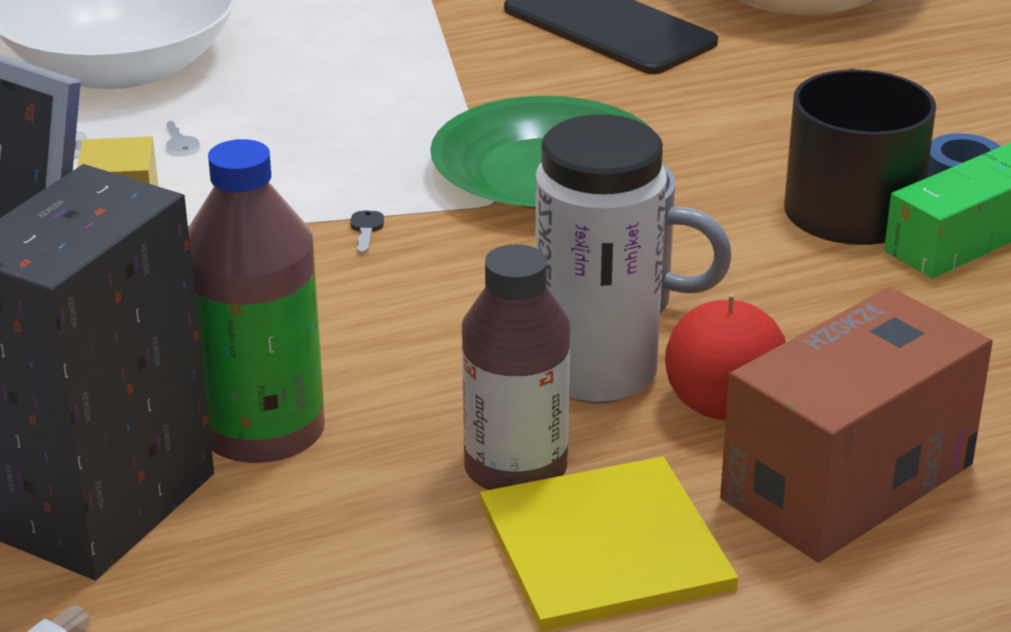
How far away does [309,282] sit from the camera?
0.976 metres

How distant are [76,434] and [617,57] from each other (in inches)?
24.57

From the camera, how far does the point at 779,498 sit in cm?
94.8

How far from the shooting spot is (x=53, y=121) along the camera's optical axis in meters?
0.922

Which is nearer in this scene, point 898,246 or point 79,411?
point 79,411

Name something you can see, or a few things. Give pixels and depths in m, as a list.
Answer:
- bowl (112, 35): 1.425 m
- bottle (515, 374): 0.948 m

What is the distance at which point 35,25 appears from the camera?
140.3 centimetres

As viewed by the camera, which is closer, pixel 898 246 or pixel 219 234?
pixel 219 234

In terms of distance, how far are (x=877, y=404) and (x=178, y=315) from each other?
332 mm

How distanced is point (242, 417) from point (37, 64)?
0.439 metres

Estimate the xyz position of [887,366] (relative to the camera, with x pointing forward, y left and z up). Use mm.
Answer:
(946, -184, -24)

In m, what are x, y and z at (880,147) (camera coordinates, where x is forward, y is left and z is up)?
(1.153, -0.220, 0.099)

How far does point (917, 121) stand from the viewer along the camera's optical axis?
120.7 centimetres

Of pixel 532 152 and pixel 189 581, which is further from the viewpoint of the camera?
pixel 532 152

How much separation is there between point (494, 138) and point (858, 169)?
0.252 meters

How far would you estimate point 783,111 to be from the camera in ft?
4.380

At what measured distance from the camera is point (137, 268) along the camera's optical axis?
2.937 feet

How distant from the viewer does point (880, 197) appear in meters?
1.172
